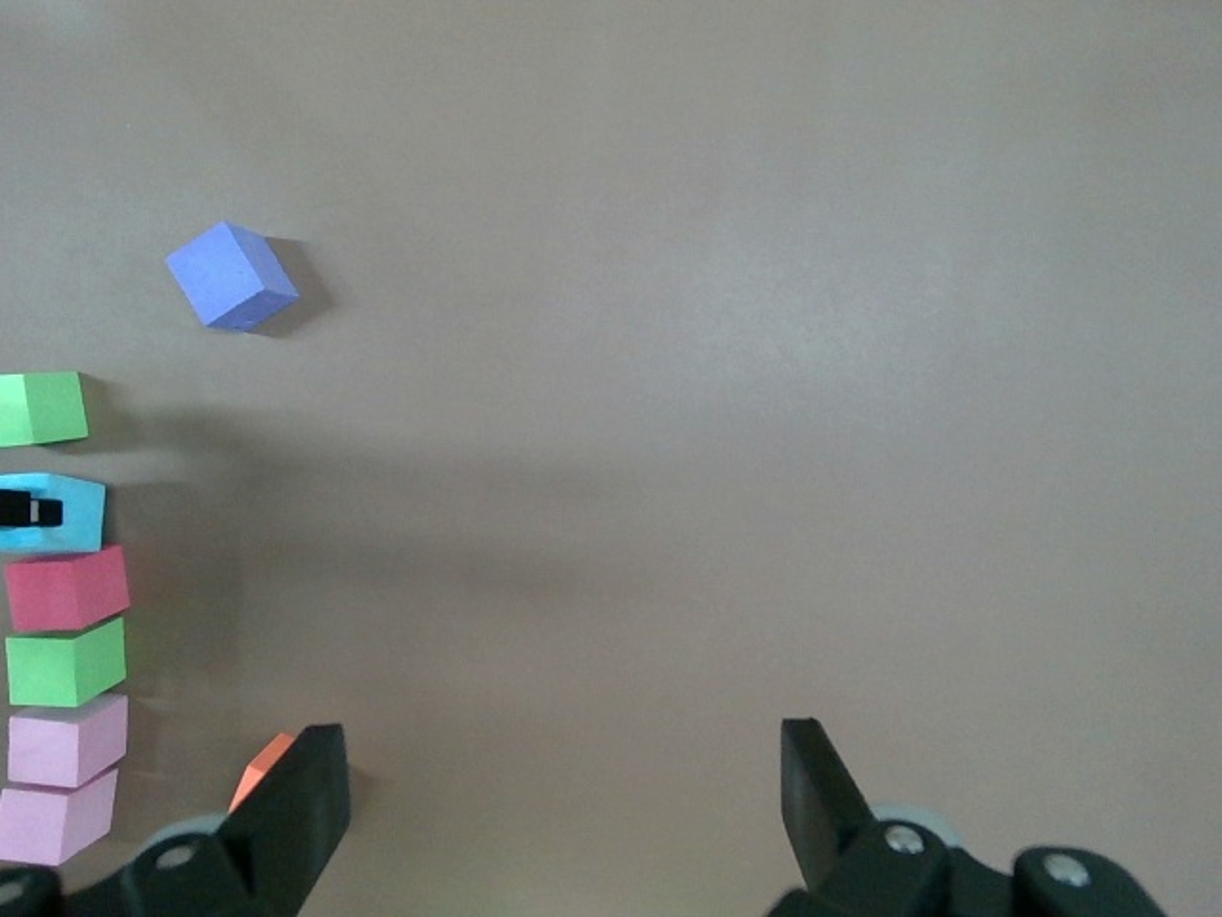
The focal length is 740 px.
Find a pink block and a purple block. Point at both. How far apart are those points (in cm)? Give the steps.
Pink block: pixel (58, 746), depth: about 63.7 cm
Purple block: pixel (231, 276), depth: about 57.9 cm
Difference in the image plane: about 43.4 cm
Depth difference = 63.7 - 57.9 = 5.8 cm
Straight-line distance = sqrt(difference in the image plane^2 + depth difference^2) = sqrt(43.4^2 + 5.8^2) = 43.8 cm
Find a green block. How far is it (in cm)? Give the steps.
Position in the image: (58, 669)
Edges: (62, 635), (74, 706)
Size in pixels = sqrt((74 - 62)^2 + (706 - 635)^2) = 72 px
Real size: about 6.3 cm
Distance = focal length * real size / size in pixels = 740 * 6.3 / 72 = 64.8 cm
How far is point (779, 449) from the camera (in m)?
0.630
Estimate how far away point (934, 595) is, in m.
0.636
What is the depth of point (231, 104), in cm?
62.5
